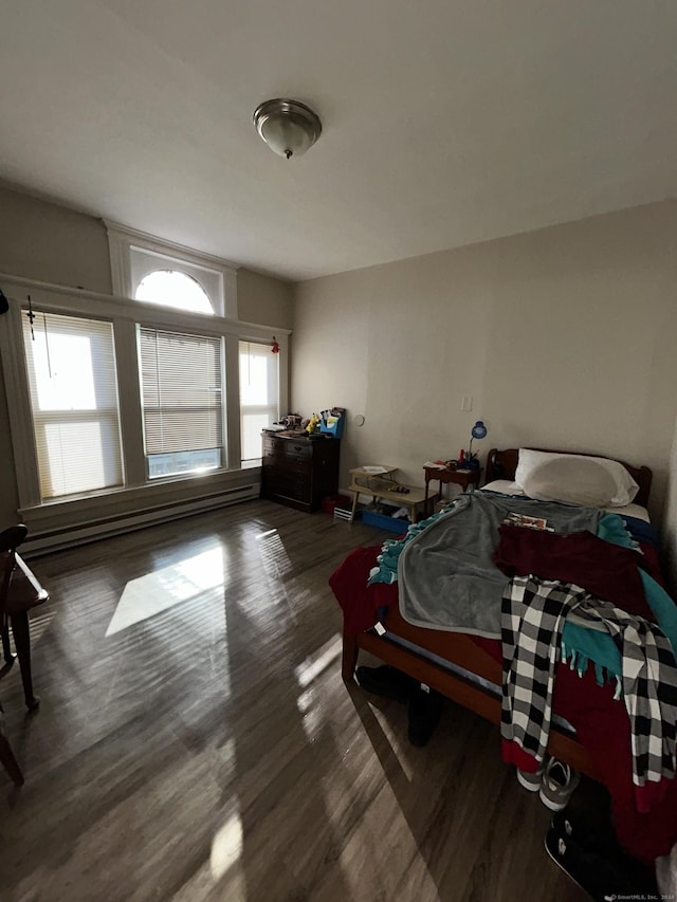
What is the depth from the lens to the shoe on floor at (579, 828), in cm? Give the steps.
Edge pixels: (548, 830), (621, 850)
Physical size across the view ≈ 23.0 cm
Apparent size = √((621 - 548)² + (850 - 830)²) = 76 px
Focal length ≈ 360 px
Depth = focal length × physical size / apparent size = 360 × 23.0 / 76 = 108.9 cm
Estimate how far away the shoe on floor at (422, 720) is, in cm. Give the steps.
Edge pixels: (430, 690), (414, 746)
Physical size across the view ≈ 24.5 cm
Apparent size = √((430 - 414)² + (746 - 690)²) = 58 px
Depth = focal length × physical size / apparent size = 360 × 24.5 / 58 = 152.1 cm
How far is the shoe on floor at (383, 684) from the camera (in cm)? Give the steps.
Edge pixels: (356, 670), (417, 693)
Physical size across the view ≈ 30.1 cm
Apparent size = √((417 - 356)² + (693 - 670)²) = 65 px
Depth = focal length × physical size / apparent size = 360 × 30.1 / 65 = 166.7 cm
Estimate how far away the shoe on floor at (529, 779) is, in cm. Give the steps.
Edge pixels: (517, 779), (542, 779)
Physical size across the view ≈ 8.0 cm
Apparent size = 542 - 517 = 25 px
Depth = focal length × physical size / apparent size = 360 × 8.0 / 25 = 115.2 cm
